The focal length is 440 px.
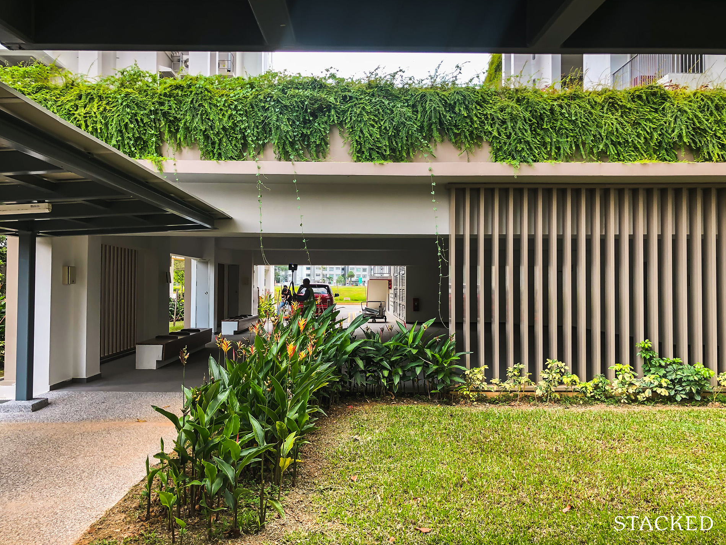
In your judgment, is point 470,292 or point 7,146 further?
point 470,292

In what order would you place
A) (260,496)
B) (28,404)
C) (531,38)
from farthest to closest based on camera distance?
1. (28,404)
2. (260,496)
3. (531,38)

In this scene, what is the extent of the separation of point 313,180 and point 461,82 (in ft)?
8.01

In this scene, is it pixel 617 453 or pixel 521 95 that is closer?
pixel 617 453

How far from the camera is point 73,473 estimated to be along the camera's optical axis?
3.78 m

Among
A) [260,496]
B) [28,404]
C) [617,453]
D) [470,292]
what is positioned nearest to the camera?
[260,496]

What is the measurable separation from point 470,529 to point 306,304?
14.4ft

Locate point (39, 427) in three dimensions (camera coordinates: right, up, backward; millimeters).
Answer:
(-3722, -1775, -5014)

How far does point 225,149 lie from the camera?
19.3 ft

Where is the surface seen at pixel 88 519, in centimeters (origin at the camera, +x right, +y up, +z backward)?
(-190, -171, -302)

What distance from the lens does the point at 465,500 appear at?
3.26 m

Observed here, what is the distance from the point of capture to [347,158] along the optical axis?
607 cm

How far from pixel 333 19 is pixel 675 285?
9.17 metres

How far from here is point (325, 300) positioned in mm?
16672

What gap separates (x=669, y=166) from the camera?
19.0ft

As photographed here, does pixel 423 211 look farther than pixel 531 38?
Yes

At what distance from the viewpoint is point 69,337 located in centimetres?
691

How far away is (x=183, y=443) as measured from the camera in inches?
114

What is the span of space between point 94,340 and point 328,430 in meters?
4.83

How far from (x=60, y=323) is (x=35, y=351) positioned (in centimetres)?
50

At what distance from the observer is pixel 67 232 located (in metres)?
6.08

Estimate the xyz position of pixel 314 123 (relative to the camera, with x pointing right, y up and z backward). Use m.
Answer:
(-0.66, 2.03, -5.93)

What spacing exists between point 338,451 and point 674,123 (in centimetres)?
606
